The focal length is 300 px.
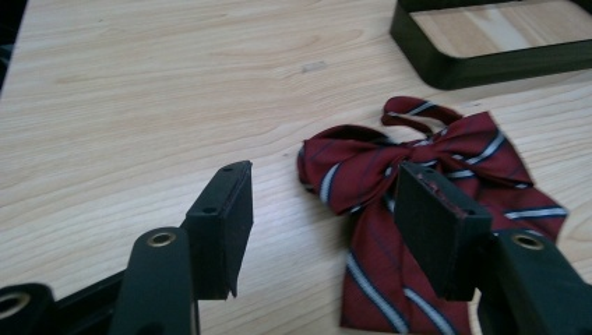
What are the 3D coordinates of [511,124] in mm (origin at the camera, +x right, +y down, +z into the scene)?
(158, -32, 221)

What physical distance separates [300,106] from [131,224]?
0.443ft

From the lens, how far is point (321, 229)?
0.17m

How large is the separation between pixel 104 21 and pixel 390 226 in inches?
12.02

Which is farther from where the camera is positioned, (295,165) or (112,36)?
(112,36)

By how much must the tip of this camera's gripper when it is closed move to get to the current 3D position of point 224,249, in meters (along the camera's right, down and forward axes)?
(-0.027, 0.013, -0.039)

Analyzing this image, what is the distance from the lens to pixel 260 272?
0.522 ft

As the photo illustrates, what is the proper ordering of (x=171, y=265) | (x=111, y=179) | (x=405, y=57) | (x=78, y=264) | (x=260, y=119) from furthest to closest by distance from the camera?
(x=405, y=57), (x=260, y=119), (x=111, y=179), (x=78, y=264), (x=171, y=265)

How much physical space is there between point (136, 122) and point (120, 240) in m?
0.09

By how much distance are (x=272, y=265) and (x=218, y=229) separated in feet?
0.32

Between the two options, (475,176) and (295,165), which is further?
(295,165)

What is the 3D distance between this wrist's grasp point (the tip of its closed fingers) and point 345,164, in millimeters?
56

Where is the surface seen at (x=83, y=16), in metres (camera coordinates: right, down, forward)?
(-0.200, -0.142, 0.281)

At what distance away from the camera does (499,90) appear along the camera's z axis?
0.792ft

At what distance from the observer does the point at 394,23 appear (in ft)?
0.88

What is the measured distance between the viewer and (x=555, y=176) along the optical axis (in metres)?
0.20

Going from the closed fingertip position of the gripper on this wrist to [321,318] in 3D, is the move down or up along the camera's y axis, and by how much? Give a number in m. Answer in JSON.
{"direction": "down", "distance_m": 0.066}

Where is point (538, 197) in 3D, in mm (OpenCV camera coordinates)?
(140, 17, 174)

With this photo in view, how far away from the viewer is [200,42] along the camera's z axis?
265mm

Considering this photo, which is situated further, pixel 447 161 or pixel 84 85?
pixel 84 85

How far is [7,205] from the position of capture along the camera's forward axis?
17.3cm

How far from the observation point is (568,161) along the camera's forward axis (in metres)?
0.20

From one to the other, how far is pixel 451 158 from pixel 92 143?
8.86 inches

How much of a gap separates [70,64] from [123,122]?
8.5 centimetres

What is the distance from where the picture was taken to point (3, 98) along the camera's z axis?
0.720ft

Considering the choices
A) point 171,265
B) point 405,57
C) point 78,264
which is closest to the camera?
point 171,265

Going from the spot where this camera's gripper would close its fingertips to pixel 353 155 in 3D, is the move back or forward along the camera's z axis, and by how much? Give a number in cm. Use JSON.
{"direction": "forward", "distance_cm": 5.9}
